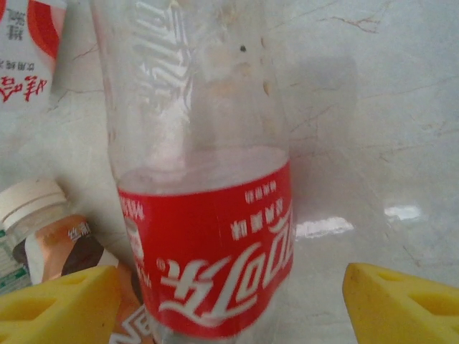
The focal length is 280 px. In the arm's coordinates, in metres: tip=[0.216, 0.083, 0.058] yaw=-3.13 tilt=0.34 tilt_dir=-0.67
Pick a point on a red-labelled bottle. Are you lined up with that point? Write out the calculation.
Red-labelled bottle: pixel (208, 251)
Where the gripper would land: (230, 279)
Offset right in the image ~ -0.002 m
Offset up in the image ~ 0.018 m
Image right, in the arm's axes = (cos(yaw), sin(yaw)) = (cos(-3.13), sin(-3.13)) = (-1.000, -0.012)
Image up, in the arm's axes = (-sin(yaw), cos(yaw)) = (0.012, -1.000)
Move = offset right * image right + offset up * image up = -0.002 * (-1.000, -0.012) + 0.018 * (0.012, -1.000) = (0.002, -0.018) m
Goal = tip + move = (0.216, 0.083) + (0.002, -0.018) = (0.218, 0.065) m
Distance to move = sqrt(0.002**2 + (-0.018)**2) = 0.018 m
Lined up (within 0.02 m)? 0.018 < 0.02, so yes
